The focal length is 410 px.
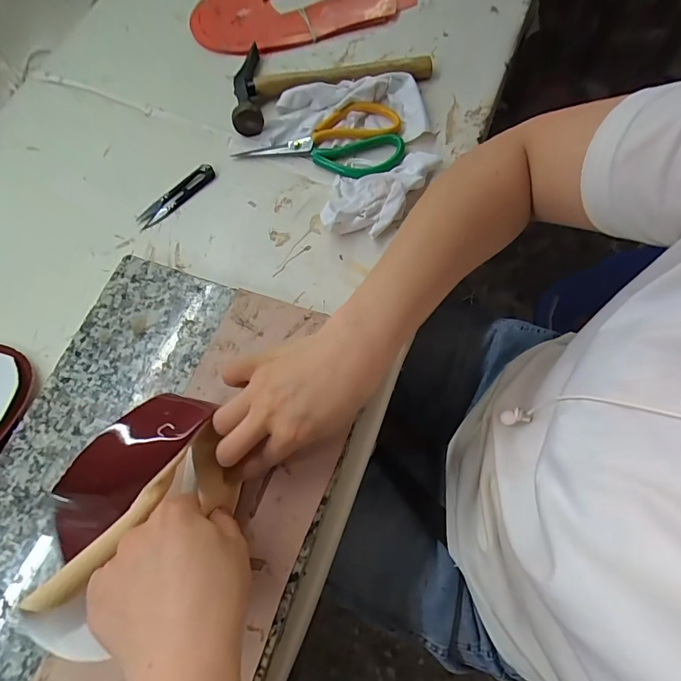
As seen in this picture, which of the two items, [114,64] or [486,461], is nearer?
[486,461]

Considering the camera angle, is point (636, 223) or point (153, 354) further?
point (153, 354)

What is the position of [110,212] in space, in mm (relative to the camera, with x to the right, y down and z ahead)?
(-262, -145, 466)

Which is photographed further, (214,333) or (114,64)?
(114,64)

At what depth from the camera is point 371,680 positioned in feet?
2.852

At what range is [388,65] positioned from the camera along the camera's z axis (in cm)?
48.4

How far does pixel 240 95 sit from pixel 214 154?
0.076m

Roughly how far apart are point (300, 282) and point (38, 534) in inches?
12.10

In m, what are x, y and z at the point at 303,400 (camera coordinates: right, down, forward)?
(-0.025, 0.040, 0.274)

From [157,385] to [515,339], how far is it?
38.8 centimetres

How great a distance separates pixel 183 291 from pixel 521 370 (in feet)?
1.110

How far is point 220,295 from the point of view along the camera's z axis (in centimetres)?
39.0

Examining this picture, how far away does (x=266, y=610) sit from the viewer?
0.296 meters

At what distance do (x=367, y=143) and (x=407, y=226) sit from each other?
0.211 meters

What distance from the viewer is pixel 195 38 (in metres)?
0.550

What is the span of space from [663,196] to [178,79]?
0.612m

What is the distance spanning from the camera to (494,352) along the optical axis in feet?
1.550

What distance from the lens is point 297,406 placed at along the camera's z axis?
0.894ft

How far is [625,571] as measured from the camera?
18.5cm

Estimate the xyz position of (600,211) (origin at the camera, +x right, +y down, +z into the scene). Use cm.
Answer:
(16.8, -8.3, 26.4)

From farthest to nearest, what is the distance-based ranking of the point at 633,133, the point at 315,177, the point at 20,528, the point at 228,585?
the point at 315,177 > the point at 20,528 > the point at 633,133 > the point at 228,585

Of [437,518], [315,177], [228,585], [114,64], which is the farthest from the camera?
[114,64]

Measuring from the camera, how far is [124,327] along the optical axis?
387mm
